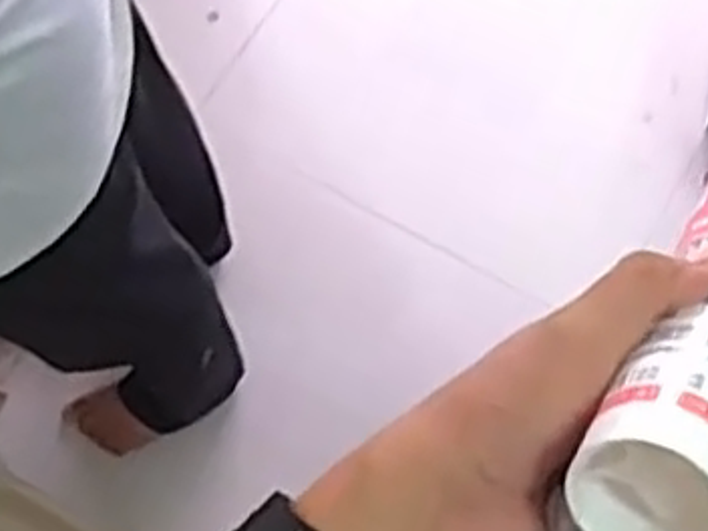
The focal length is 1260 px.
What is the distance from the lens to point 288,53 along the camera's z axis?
72.27 inches

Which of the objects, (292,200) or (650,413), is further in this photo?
(292,200)

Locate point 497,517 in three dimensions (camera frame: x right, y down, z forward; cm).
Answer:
(4.5, 8.0, 39.2)

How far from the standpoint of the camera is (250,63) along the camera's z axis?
1.81m

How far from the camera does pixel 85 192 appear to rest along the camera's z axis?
3.042 ft

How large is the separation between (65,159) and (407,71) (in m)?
1.10

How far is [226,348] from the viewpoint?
4.568ft

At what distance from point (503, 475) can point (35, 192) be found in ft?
1.82

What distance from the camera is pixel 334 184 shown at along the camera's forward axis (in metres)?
1.95

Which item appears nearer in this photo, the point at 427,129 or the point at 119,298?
the point at 119,298

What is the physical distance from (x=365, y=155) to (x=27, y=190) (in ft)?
3.65

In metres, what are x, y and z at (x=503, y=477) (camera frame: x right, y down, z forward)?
(0.046, 0.065, 0.378)

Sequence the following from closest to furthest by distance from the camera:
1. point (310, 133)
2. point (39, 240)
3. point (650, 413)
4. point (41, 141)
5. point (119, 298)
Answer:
point (650, 413) → point (41, 141) → point (39, 240) → point (119, 298) → point (310, 133)

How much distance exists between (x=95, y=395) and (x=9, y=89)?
2.747 feet

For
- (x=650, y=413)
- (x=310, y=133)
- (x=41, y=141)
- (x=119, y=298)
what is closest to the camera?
(x=650, y=413)

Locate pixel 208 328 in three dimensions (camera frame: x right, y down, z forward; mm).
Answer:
(-152, 67, 1323)

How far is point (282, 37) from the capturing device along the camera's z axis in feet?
5.99

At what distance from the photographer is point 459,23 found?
6.222ft

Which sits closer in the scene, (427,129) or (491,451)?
(491,451)

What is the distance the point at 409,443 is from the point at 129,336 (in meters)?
1.00

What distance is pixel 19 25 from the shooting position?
75.3 cm

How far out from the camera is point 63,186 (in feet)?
2.90

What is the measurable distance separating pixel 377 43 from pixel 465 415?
60.52 inches
